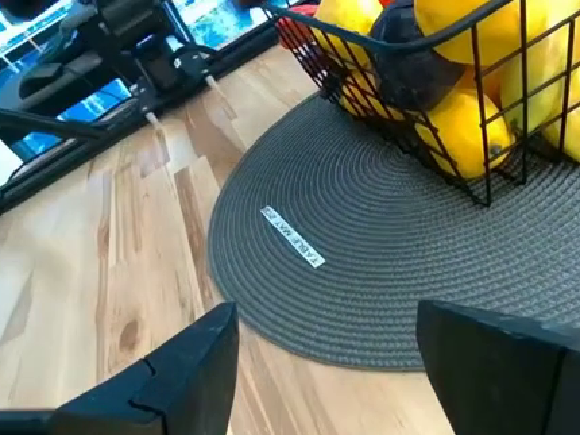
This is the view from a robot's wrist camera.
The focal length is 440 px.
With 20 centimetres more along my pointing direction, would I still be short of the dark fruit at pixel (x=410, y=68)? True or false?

false

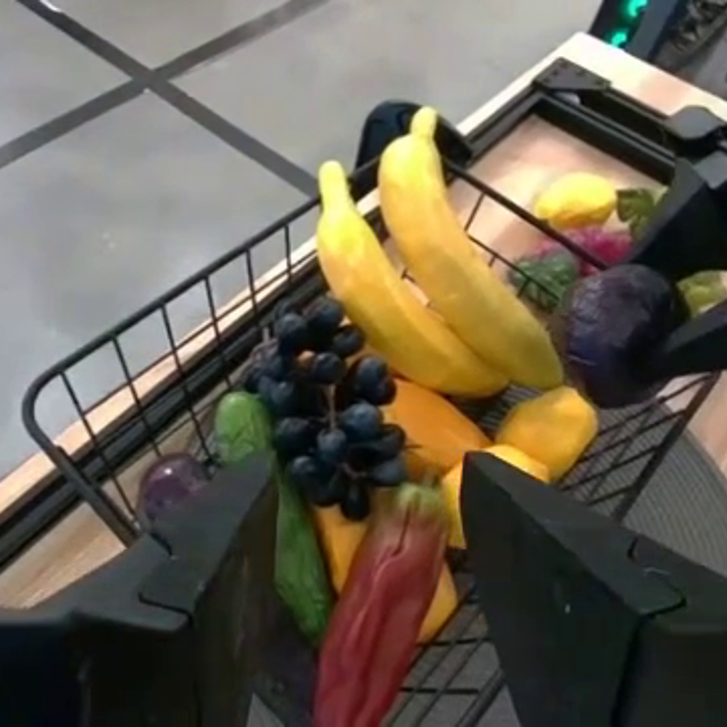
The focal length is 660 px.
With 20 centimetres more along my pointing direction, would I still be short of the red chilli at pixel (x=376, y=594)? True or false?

false

